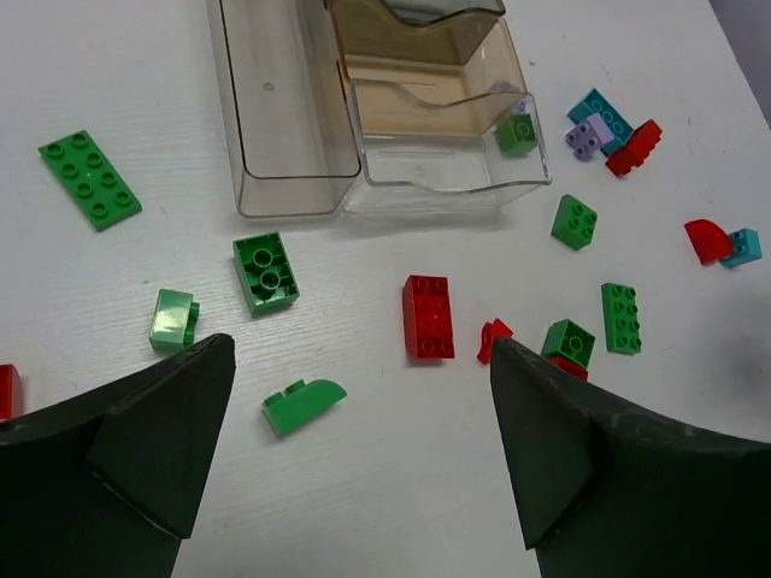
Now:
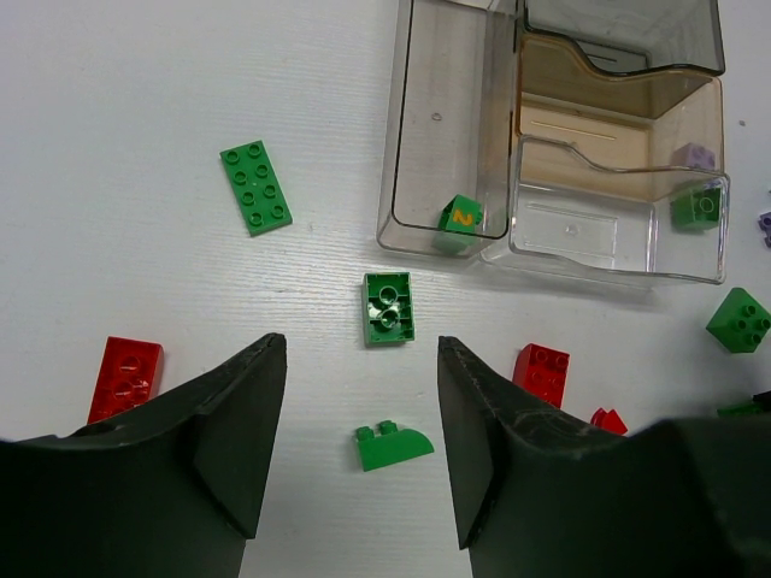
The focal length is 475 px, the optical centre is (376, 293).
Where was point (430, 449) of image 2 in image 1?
[343, 394]
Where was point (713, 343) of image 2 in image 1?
[560, 245]
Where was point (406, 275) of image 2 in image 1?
[276, 234]
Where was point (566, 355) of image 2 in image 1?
[444, 279]
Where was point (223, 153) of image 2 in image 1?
[43, 148]
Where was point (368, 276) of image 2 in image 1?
[236, 243]
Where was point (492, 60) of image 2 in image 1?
[308, 28]
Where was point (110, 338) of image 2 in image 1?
out of view
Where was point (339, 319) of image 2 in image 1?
[217, 297]
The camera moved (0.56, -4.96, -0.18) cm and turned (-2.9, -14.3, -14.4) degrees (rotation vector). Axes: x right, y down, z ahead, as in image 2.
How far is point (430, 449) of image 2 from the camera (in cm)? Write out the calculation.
Same point in image 1: (343, 394)
Lens distortion: small
Corrected for the turn = (343, 394) rotated by (2.9, 14.3, 14.4) degrees = (440, 373)
Disparity in y = 373 - 449 = -76 px
Pixels from centre = 373 - 293 = 80 px
Depth = (focal length * move down - pixels from centre * move ahead) / disparity = (475 * (-4.96) - 80 * (-0.18)) / (-76) = (-2356 - (-14.4)) / (-76) = -2341.6 / (-76) = 30.8 cm
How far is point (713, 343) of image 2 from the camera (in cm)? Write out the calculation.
Same point in image 1: (560, 245)
Lens distortion: small
Corrected for the turn = (560, 245) rotated by (2.9, 14.3, 14.4) degrees = (725, 283)
Disparity in y = 283 - 343 = -60 px
Pixels from centre = 283 - 293 = -10 px
Depth = (focal length * move down - pixels from centre * move ahead) / disparity = (475 * (-4.96) - (-10) * (-0.18)) / (-60) = (-2356 - 1.8) / (-60) = -2357.8 / (-60) = 39.3 cm
